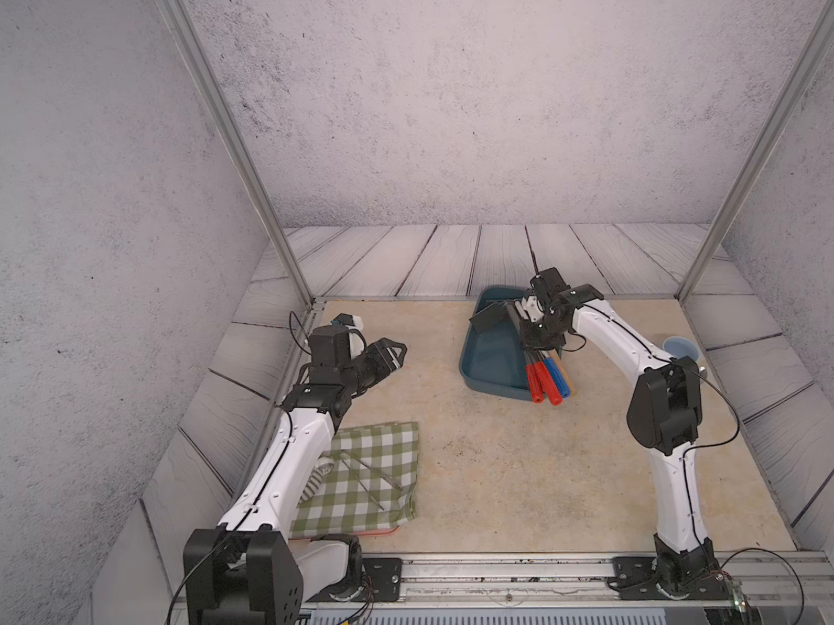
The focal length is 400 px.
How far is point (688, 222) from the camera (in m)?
1.075
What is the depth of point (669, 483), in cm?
61.1
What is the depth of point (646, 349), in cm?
60.9
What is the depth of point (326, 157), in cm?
93.4
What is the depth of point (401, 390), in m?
1.026
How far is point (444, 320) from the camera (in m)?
1.188
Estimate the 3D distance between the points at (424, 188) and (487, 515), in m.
0.780
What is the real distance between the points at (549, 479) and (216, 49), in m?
1.107
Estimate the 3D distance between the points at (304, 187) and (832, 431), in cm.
126.2
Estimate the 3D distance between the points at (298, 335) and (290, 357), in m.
0.086
